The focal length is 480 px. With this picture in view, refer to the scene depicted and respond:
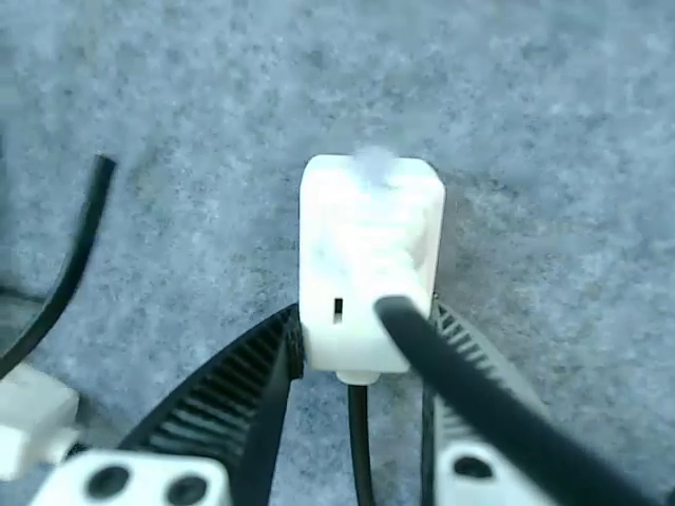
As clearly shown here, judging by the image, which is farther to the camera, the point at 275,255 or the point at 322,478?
the point at 322,478

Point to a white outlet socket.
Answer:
(369, 248)

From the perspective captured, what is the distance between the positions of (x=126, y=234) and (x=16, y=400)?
2.51 inches

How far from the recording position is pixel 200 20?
112 mm

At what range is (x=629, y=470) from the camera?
0.132 meters

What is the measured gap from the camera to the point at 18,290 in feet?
0.518

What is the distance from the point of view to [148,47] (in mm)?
117

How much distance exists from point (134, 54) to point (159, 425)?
88mm

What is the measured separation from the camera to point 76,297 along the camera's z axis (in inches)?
6.03

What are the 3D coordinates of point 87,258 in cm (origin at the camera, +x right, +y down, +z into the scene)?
(-7.6, 0.1, 14.6)

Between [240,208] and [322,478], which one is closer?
[240,208]

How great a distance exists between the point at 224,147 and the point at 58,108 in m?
0.048

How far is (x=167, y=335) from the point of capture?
15.0 cm

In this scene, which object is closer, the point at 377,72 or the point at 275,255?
the point at 377,72

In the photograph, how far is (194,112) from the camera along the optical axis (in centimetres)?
12.1

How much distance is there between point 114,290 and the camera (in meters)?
0.149

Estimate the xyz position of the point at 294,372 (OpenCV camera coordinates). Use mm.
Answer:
(-10, 28, 115)
